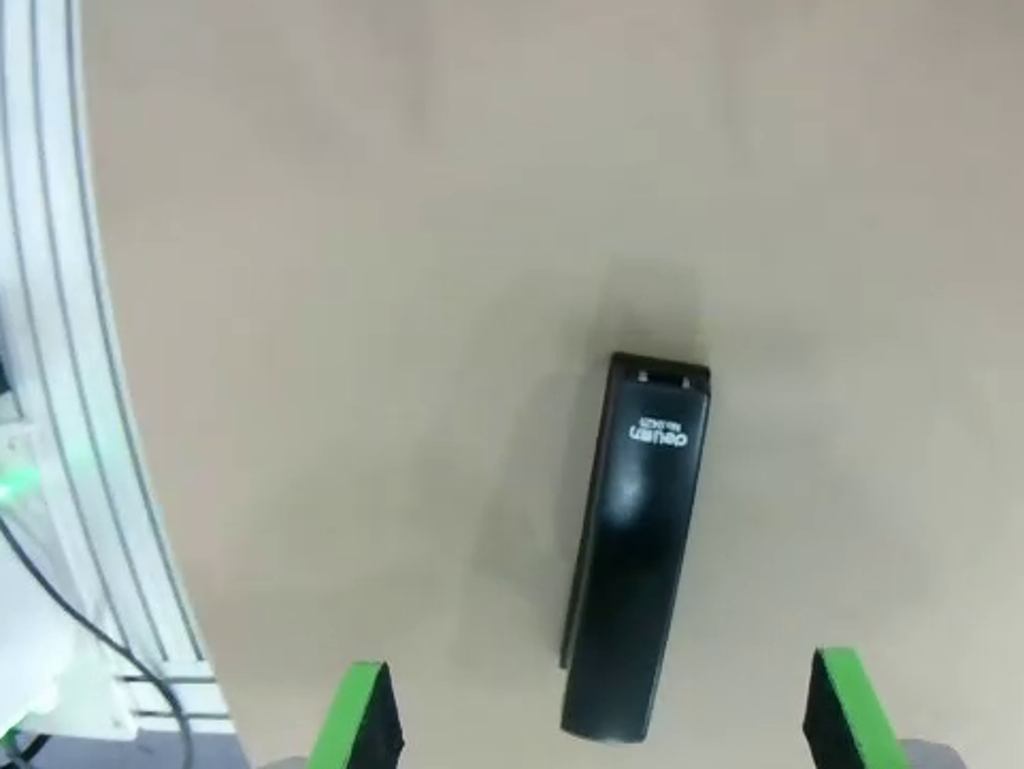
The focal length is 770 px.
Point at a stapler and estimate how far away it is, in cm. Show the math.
Pixel: (637, 576)
Edge pixels: (599, 739), (664, 361)
Apparent span = √((664 - 599)² + (739 - 361)²) = 384 px
Actual span ≈ 11.8 cm
Depth = focal length × actual span / apparent span = 770 × 11.8 / 384 = 23.7 cm
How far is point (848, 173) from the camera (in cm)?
22.7
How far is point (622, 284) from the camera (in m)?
0.241
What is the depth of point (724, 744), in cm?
29.5
